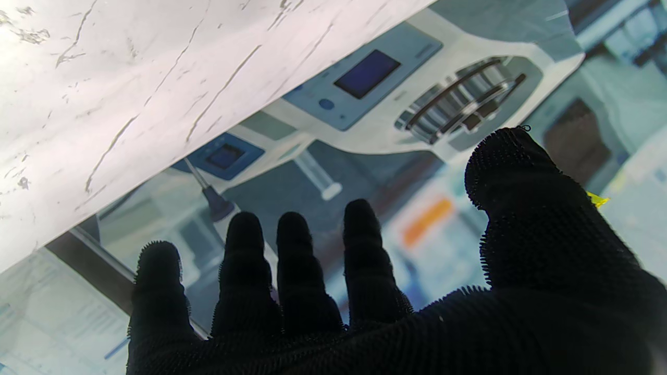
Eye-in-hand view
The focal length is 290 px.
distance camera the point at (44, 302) 42.0 centimeters
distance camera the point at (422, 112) 54.7 centimeters
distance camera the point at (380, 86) 55.5 centimeters
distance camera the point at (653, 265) 51.6 centimeters
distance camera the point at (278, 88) 25.1 centimeters
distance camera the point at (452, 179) 51.4 centimeters
